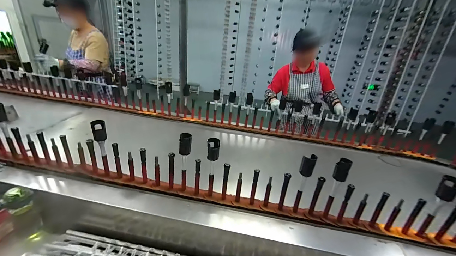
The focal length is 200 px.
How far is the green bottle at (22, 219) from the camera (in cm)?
74.2
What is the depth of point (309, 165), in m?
0.647
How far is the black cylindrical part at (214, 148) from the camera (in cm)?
67.4
